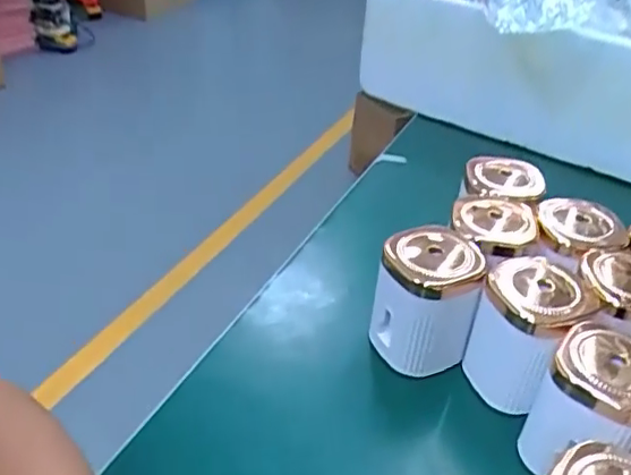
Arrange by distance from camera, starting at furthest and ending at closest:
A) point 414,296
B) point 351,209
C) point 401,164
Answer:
point 401,164, point 351,209, point 414,296

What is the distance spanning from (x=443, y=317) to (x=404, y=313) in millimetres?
23

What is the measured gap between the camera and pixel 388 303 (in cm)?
38.7

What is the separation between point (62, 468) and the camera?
0.888 ft

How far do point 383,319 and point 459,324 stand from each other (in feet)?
0.148

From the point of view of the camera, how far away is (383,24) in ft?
2.495

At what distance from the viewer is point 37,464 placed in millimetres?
269

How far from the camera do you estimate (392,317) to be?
1.277ft

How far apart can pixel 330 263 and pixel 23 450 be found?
10.46 inches

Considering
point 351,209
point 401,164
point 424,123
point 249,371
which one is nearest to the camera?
point 249,371

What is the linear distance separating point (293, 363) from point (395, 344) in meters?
0.082

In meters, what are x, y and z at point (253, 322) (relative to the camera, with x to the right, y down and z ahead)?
(-0.041, 0.056, 0.425)

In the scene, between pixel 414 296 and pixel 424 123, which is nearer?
pixel 414 296

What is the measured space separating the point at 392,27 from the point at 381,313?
1.622ft

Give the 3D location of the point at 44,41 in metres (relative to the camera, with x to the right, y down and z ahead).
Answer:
(-1.053, -0.762, 2.537)

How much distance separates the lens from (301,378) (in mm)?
447

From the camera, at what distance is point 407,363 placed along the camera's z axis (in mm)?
400

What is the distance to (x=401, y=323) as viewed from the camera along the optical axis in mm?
389

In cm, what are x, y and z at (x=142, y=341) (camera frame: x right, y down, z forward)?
(-39.7, 23.9, 148.4)

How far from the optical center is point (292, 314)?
44.6cm

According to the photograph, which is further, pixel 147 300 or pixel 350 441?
pixel 147 300

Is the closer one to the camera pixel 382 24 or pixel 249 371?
pixel 249 371

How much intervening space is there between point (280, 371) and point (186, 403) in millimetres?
72
